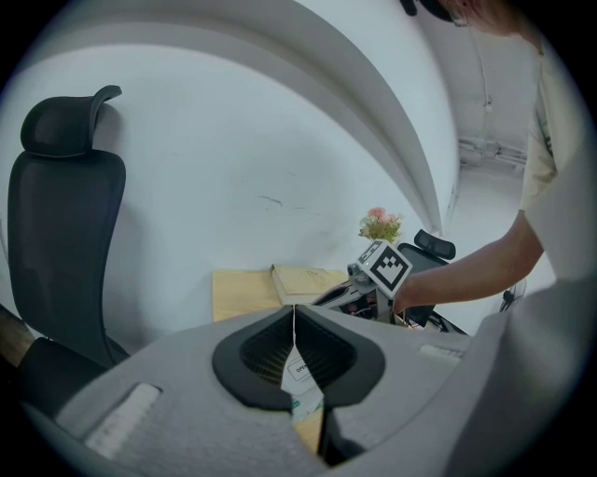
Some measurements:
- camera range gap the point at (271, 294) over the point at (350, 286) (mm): 144
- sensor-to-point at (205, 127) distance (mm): 259
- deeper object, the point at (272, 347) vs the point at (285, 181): point at (285, 181)
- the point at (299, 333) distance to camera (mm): 90
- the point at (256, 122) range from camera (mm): 311
